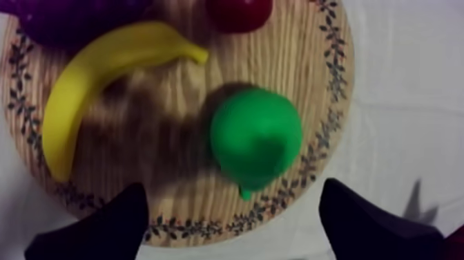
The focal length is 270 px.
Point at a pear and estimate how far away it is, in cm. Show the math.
Pixel: (255, 138)
Endpoints: (218, 164), (293, 106)
Size in the image = sqrt((293 - 218)^2 + (164 - 106)^2) = 95 px
Physical size: about 6.9 cm
Depth = focal length * physical size / size in the image = 270 * 6.9 / 95 = 19.6 cm
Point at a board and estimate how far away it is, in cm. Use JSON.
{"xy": [308, 61], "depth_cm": 23.5}
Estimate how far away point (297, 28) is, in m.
0.227
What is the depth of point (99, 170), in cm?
20.9
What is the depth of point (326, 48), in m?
0.234
